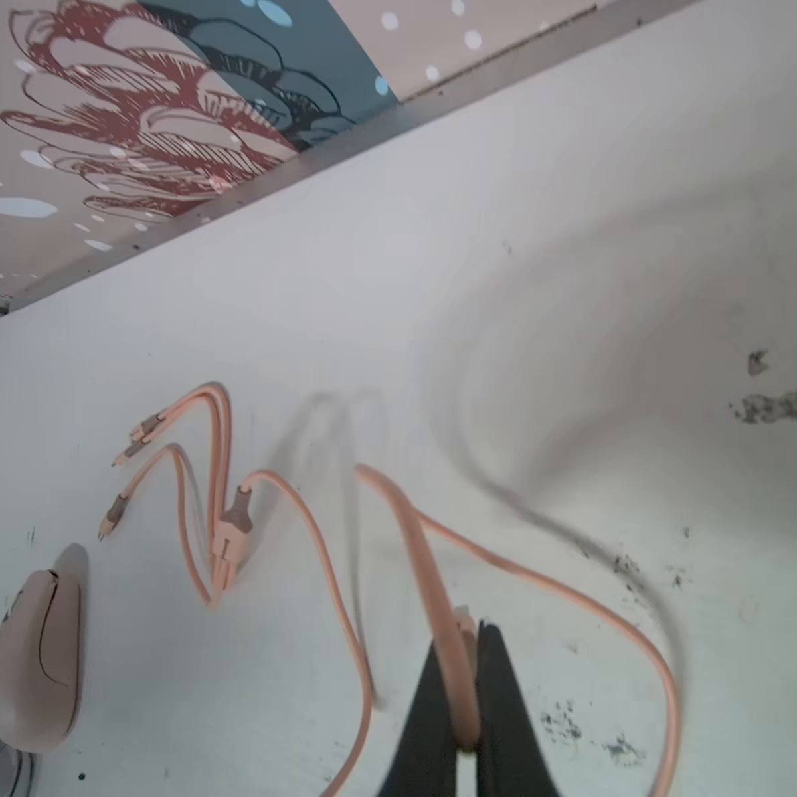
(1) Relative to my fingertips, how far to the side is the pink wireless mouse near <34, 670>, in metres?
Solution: left by 0.287
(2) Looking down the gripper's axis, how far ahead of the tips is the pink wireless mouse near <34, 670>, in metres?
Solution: 0.123
